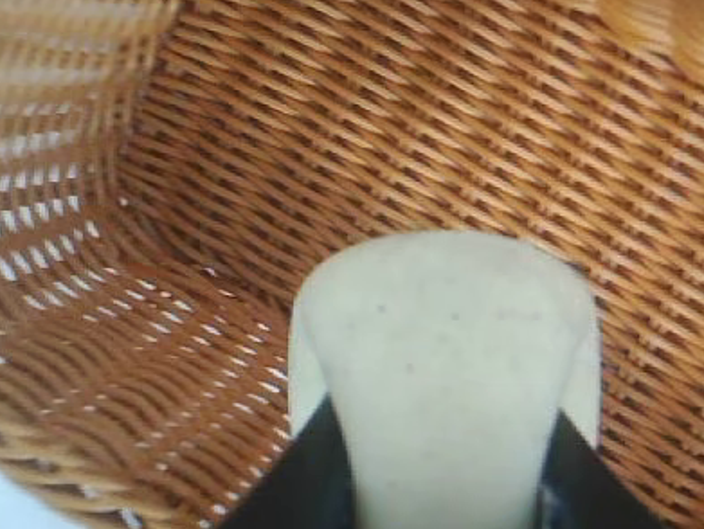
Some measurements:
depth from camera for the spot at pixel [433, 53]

10.0 inches.

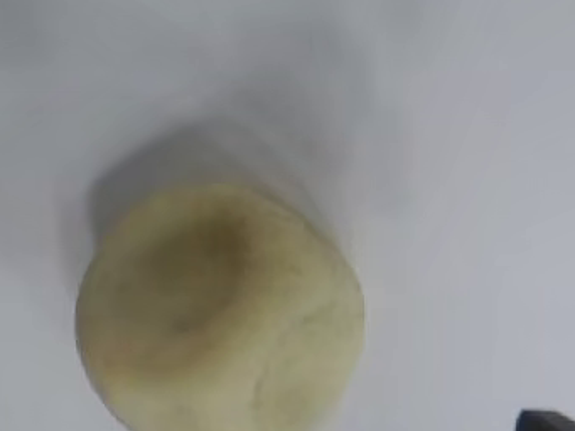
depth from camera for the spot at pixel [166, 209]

6.9 inches.

